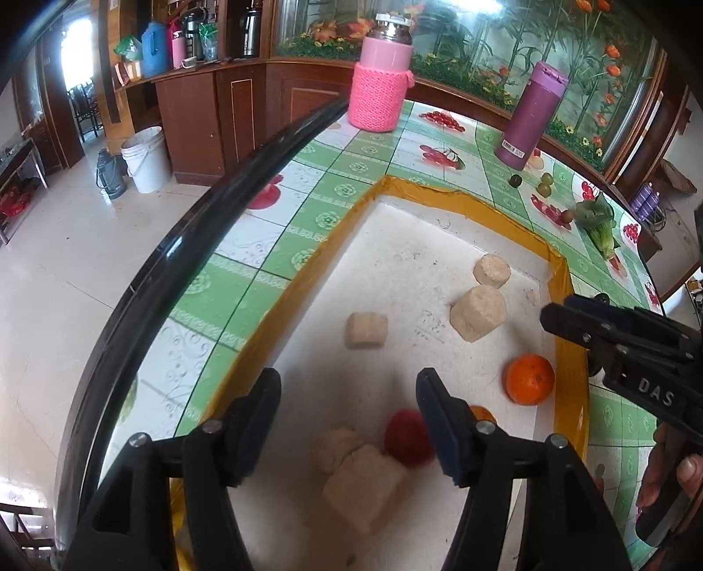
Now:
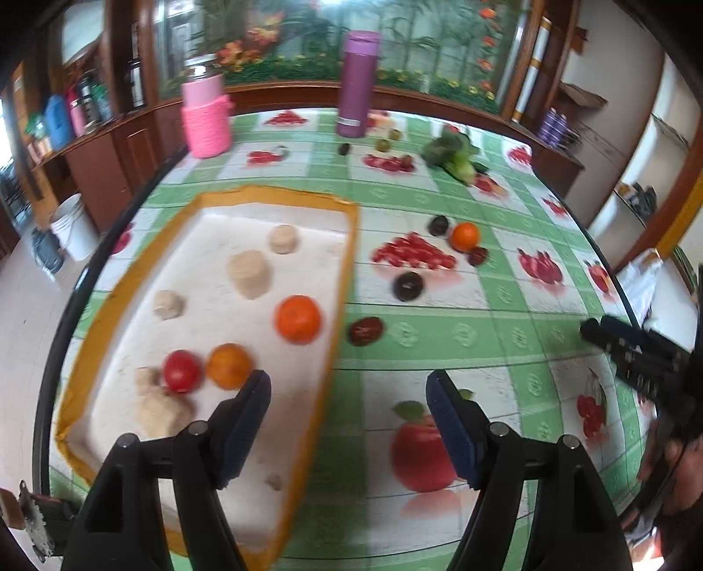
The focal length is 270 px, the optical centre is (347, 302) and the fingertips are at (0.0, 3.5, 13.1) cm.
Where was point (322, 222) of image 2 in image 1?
[522, 263]
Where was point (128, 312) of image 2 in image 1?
[301, 310]
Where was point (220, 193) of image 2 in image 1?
[419, 187]
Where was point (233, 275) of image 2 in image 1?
[476, 315]
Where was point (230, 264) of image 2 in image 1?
[474, 299]
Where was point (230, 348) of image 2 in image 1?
[485, 414]
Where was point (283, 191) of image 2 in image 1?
[501, 218]
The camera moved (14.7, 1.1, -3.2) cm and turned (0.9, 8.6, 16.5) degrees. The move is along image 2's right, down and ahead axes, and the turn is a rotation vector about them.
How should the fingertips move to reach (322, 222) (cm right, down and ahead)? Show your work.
Match in image 1: (522, 263)
Lens distortion: too large to triangulate
Depth ~ 26.8 cm
Right of the camera ~ -2.6 cm
Down from the camera ~ -8.2 cm
From the fingertips = (right, down, depth) - fingertips = (-2.6, -8.2, 26.8) - (0.0, 3.5, 13.1) = (-2.6, -11.7, 13.7) cm
Would closing now pinch that exact spot? no
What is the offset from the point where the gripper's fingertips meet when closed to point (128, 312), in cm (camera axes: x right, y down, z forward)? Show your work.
Match in image 1: (301, 310)
Lens distortion: too large to triangulate
Depth ~ 18.5 cm
Right of the camera ~ -19.8 cm
Down from the camera ~ 0.9 cm
From the fingertips = (right, down, depth) - fingertips = (-19.8, 0.9, 18.5) - (0.0, 3.5, 13.1) = (-19.8, -2.6, 5.4) cm
Would closing now pinch that exact spot? no
